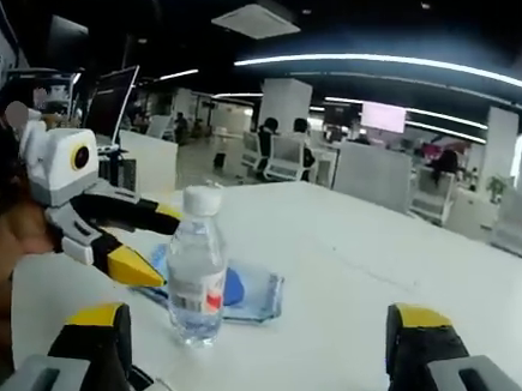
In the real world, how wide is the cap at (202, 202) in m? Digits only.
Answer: 0.031
